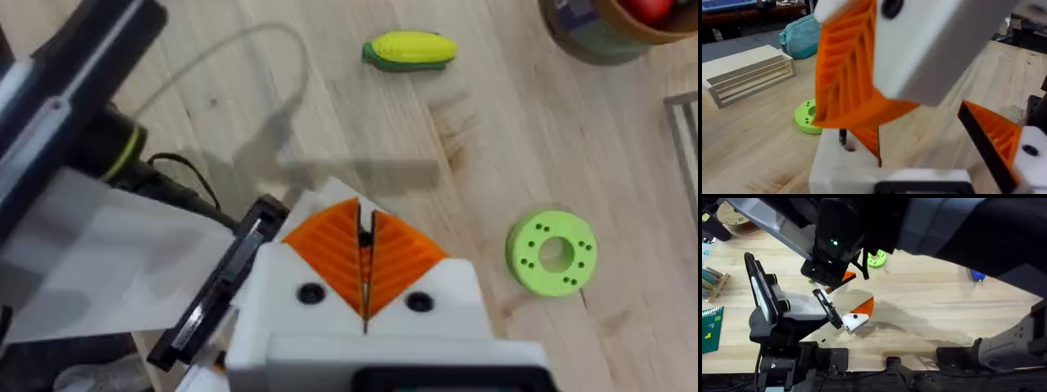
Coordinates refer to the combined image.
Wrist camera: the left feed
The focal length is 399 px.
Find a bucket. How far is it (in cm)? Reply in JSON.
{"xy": [585, 40], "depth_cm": 37.6}
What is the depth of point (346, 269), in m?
0.131
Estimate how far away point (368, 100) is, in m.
0.401
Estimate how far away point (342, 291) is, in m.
0.121
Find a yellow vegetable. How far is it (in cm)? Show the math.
Location: (409, 49)
Edge pixels: (362, 51), (456, 51)
Apparent size = 456 - 362 = 94 px
Physical size ~ 9.1 cm
Distance from the camera = focal length * physical size / apparent size = 399 * 9.1 / 94 = 38.6 cm
